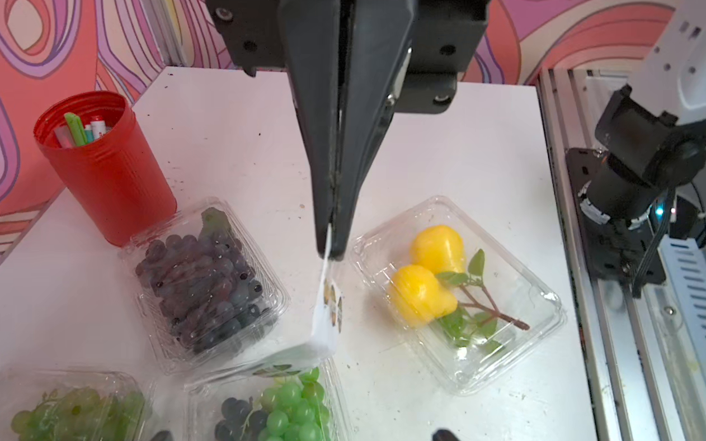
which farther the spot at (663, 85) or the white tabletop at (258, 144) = The white tabletop at (258, 144).
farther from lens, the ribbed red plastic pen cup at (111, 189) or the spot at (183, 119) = The spot at (183, 119).
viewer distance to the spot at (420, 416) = 35 cm.
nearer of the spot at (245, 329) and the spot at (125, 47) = The spot at (245, 329).
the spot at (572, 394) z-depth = 37 cm.
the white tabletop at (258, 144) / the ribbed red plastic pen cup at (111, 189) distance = 24 cm.
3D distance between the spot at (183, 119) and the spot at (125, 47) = 19 cm.
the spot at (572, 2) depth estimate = 64 cm.
